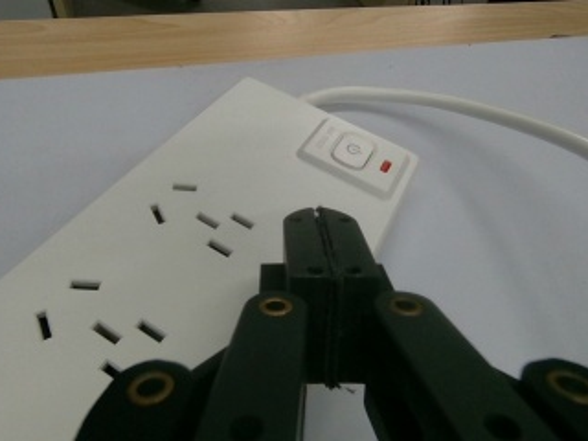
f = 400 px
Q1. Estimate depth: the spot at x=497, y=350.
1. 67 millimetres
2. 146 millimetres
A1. 2

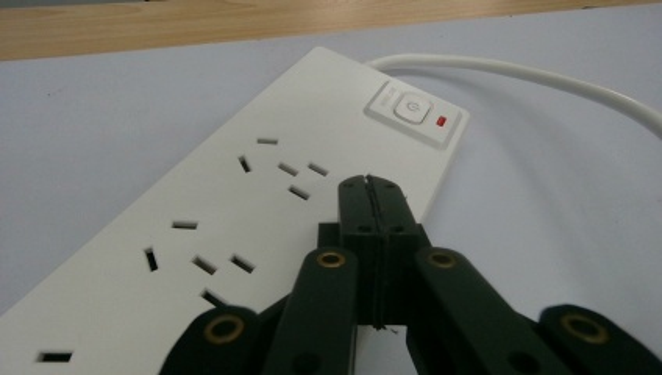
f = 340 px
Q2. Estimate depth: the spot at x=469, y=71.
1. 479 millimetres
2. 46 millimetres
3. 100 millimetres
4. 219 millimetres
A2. 4

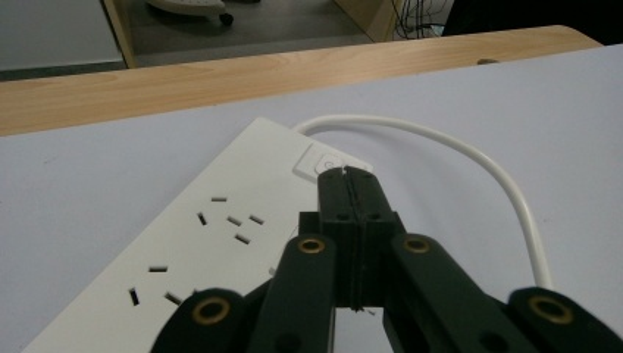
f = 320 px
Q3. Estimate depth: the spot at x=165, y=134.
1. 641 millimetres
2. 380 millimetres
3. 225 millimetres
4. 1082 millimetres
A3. 3

